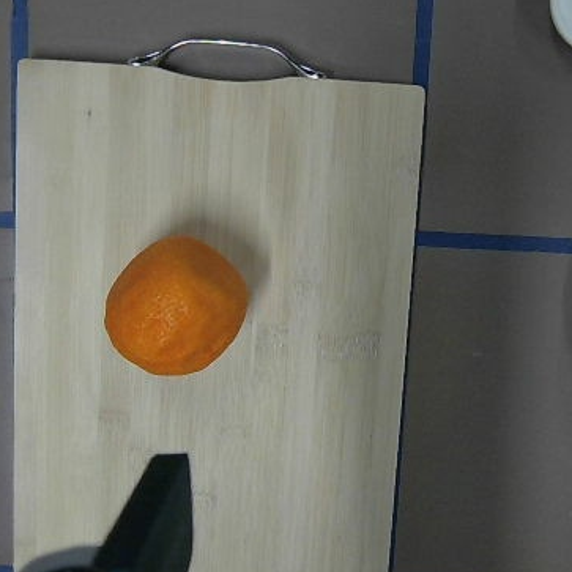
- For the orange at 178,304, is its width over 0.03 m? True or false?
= true
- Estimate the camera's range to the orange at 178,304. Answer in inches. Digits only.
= 15.2
